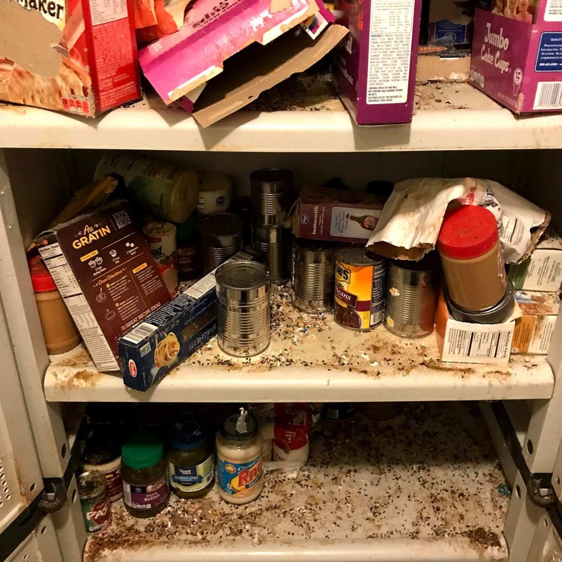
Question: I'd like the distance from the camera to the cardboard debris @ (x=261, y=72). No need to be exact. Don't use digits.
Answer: one hundred seven centimetres

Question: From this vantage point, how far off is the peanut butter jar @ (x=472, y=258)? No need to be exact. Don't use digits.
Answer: one hundred twelve centimetres

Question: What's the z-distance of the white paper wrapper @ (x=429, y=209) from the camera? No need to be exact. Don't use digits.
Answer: one hundred sixteen centimetres

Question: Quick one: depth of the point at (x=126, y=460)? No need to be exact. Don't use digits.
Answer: one hundred thirty-six centimetres

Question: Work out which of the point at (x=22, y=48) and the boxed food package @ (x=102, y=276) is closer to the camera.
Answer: the point at (x=22, y=48)

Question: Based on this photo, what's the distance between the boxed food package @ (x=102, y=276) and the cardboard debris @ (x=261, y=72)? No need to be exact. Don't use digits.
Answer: thirty-three centimetres

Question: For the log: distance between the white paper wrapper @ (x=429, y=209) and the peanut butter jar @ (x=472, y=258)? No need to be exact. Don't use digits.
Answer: nine centimetres

